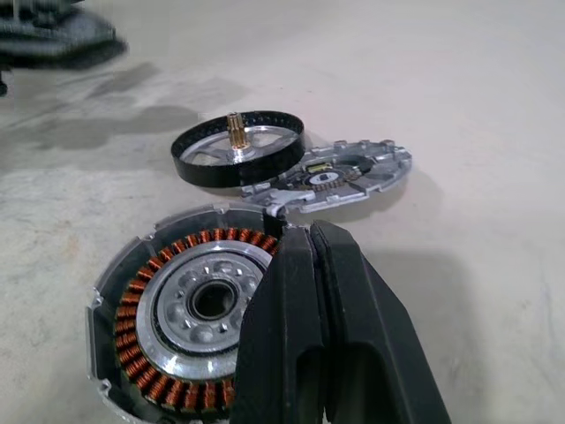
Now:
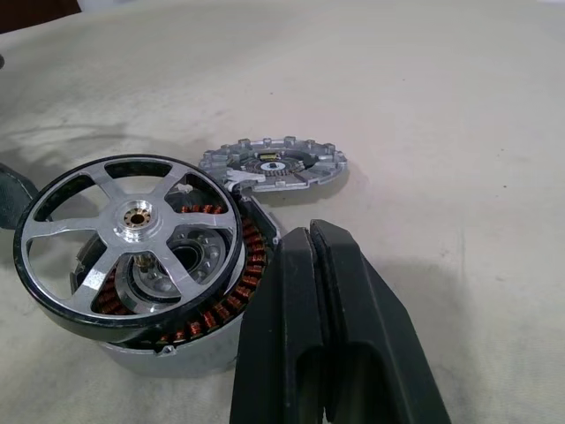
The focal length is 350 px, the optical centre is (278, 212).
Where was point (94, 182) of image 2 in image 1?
moved
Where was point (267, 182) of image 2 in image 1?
[316, 199]
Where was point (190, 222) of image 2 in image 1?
moved
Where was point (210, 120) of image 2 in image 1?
hidden
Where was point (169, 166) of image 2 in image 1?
moved
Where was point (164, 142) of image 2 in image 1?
hidden
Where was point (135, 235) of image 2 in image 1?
moved
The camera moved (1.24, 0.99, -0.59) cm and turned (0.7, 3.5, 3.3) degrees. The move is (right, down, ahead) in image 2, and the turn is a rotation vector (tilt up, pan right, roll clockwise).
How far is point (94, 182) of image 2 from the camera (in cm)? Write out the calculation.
Same point in image 1: it moved, so can't triangulate
Estimated depth ≈ 12.3 cm
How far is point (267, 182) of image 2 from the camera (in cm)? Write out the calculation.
Same point in image 1: (316, 199)
Lens distortion: small
With the camera's turn undone = (316, 199) rotated by (-0.7, -3.5, -3.3) degrees = (294, 202)
Shift in x = 294 - 267 = 27 px
Pixels from centre = 294 - 278 = 16 px
Depth = (focal length * move right - pixels from centre * move ahead) / shift = (350 * 1.24 - 16 * (-0.59)) / 27 = (434 - (-9.44)) / 27 = 443.44 / 27 = 16.4 cm
